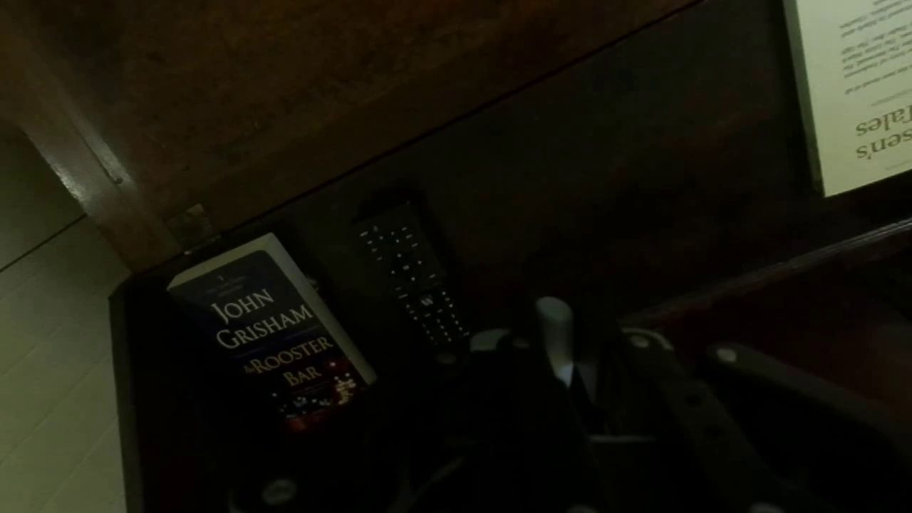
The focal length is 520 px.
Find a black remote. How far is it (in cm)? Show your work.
Position in the image: (390, 234)
Edges: (390, 291), (441, 264)
Span in the image = √((441 − 390)² + (291 − 264)²) = 58 px
Real span ≈ 4.9 cm
Depth = focal length × real span / span in the image = 520 × 4.9 / 58 = 43.9 cm
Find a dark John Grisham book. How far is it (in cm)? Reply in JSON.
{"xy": [245, 294], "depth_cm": 43.6}
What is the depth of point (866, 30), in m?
0.32
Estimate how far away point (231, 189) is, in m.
0.43
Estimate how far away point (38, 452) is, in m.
0.67
